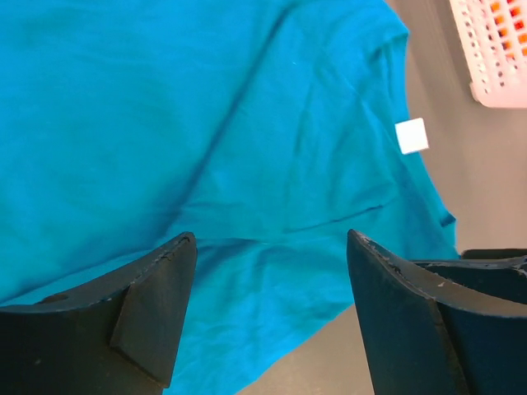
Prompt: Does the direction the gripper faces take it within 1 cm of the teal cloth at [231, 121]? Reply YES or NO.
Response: NO

